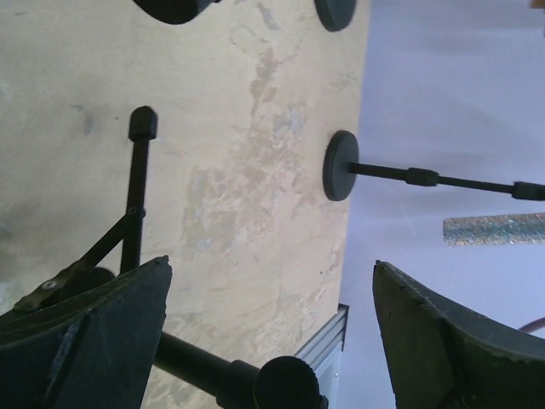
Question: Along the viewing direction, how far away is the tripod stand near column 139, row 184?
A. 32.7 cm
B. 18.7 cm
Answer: B. 18.7 cm

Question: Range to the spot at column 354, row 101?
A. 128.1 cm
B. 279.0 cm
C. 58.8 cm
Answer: C. 58.8 cm

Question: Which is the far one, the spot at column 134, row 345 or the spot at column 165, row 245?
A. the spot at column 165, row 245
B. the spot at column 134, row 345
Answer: A. the spot at column 165, row 245

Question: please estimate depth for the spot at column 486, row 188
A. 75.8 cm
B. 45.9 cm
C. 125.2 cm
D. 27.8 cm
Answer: B. 45.9 cm

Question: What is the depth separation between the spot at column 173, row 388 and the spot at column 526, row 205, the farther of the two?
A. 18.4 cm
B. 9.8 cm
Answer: A. 18.4 cm

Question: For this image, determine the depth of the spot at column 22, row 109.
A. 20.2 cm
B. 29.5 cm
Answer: A. 20.2 cm

